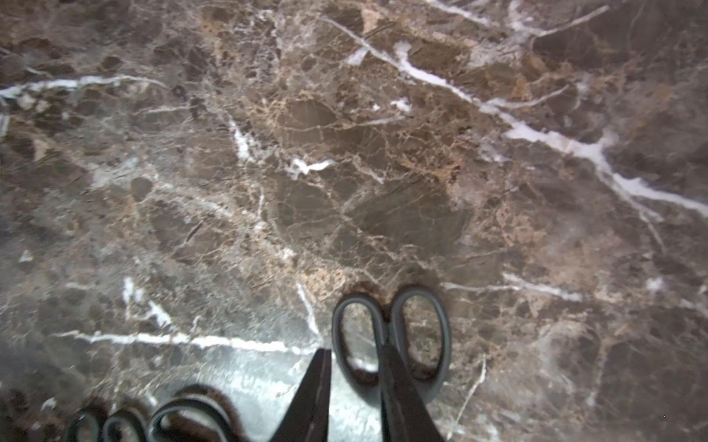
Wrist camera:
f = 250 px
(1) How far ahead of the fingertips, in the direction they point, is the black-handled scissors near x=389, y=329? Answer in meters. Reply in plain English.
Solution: The approach depth from the fingertips to the black-handled scissors near x=389, y=329 is about 0.04 meters.
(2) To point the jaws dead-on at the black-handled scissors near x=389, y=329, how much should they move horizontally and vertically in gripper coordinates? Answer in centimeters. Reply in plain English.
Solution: The alignment correction needed for the black-handled scissors near x=389, y=329 in the tool frame is 2 centimeters right and 3 centimeters down.
